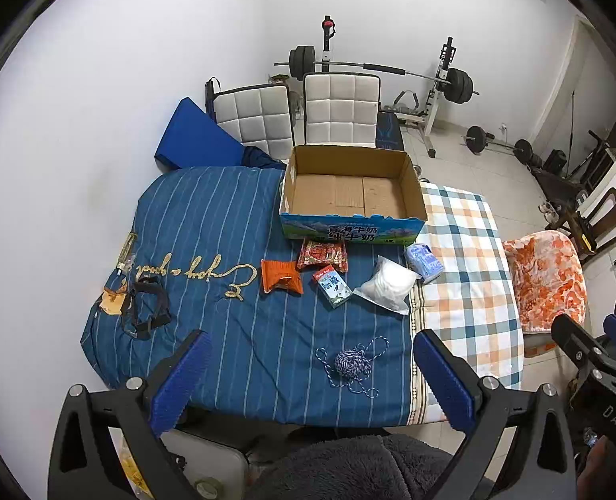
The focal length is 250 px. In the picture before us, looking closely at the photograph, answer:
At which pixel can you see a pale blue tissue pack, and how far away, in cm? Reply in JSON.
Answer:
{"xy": [423, 262], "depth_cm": 52.4}

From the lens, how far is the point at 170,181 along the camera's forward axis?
675 millimetres

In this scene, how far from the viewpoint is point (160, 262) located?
0.565 metres

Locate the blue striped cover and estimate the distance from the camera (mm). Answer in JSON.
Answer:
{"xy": [214, 243], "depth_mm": 603}

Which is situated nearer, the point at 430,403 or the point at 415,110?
the point at 430,403

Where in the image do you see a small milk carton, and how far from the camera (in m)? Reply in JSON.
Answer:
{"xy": [332, 287], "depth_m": 0.515}

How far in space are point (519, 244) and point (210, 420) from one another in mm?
1465

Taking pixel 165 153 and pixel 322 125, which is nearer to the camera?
pixel 165 153

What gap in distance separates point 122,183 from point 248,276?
49.1 centimetres

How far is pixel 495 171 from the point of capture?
5.858 feet

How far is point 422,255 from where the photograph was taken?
1.759 ft

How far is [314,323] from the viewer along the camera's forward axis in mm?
500

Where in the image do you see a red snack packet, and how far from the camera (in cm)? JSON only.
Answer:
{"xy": [322, 254], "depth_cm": 55.6}

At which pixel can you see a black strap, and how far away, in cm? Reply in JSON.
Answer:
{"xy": [146, 307], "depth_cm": 50.7}

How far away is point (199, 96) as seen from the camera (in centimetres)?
84.9

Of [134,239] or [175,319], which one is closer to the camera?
[175,319]

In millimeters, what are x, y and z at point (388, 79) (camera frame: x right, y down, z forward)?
(707, -1530, 1704)

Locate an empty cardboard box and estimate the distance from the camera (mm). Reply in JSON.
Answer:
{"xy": [351, 189], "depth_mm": 681}

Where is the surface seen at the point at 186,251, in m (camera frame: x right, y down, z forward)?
(-0.320, 0.002, 0.587)

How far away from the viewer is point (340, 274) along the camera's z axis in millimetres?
557

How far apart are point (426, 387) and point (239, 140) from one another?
1.235 meters

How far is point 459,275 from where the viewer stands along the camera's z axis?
53.5cm

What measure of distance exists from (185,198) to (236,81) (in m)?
0.986
